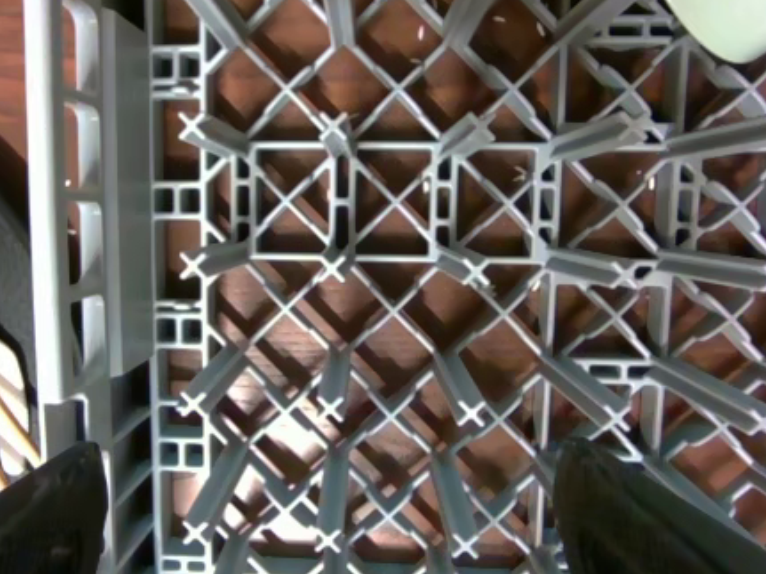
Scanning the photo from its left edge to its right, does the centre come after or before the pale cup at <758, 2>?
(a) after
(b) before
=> (b) before
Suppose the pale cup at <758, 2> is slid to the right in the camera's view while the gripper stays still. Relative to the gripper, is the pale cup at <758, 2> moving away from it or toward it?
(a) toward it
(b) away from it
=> (b) away from it
